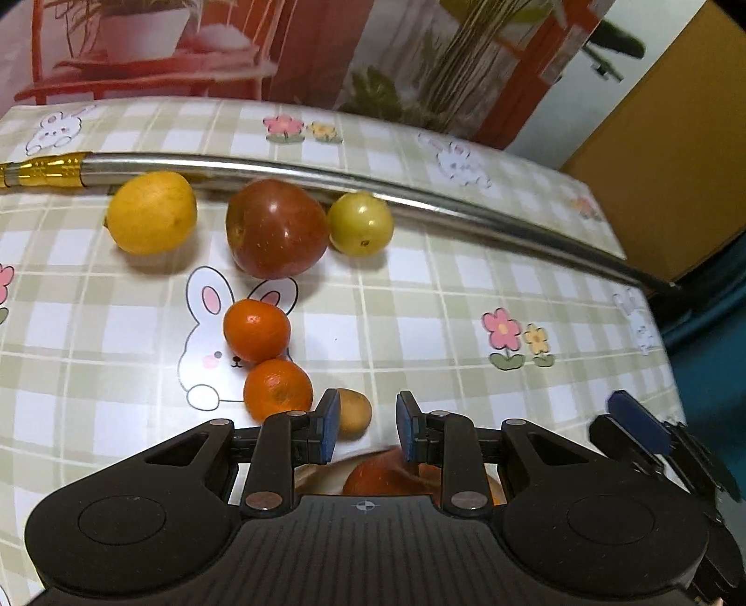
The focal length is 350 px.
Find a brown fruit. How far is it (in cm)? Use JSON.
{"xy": [275, 226], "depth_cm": 18.4}
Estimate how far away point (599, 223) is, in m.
0.457
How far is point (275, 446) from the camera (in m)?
0.083
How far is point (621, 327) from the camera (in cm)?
34.9
